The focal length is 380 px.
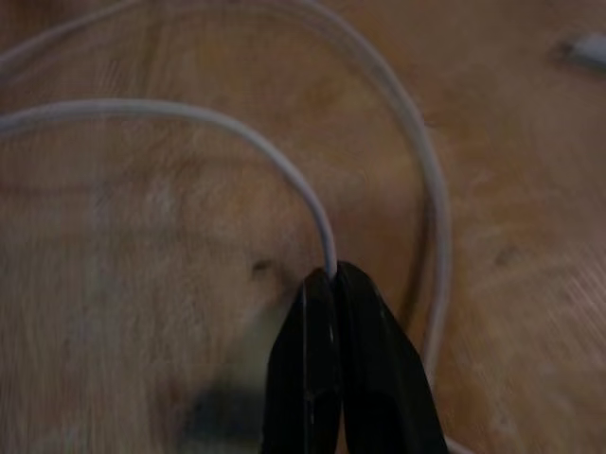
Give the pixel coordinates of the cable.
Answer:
[284, 161]

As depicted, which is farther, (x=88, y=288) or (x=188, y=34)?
(x=188, y=34)

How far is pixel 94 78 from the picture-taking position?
5.58 inches

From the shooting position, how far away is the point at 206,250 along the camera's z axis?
116mm

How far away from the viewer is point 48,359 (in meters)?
0.116

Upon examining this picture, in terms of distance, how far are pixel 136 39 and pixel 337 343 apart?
0.140 metres

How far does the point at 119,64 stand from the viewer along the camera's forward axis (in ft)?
0.474

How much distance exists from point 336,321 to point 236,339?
1.37 inches

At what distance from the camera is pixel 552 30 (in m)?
0.126

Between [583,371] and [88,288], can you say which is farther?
[88,288]

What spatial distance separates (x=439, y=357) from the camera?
0.329ft

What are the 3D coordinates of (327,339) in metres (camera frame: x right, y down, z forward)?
(0.005, 0.022, 0.074)

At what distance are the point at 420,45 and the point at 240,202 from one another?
0.083 meters

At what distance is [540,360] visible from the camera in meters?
0.095

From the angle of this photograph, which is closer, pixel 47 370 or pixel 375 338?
pixel 375 338

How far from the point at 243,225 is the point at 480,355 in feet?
0.243

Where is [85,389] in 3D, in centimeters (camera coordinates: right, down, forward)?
(-6.1, 4.7, 10.8)

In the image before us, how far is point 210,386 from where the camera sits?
0.345ft
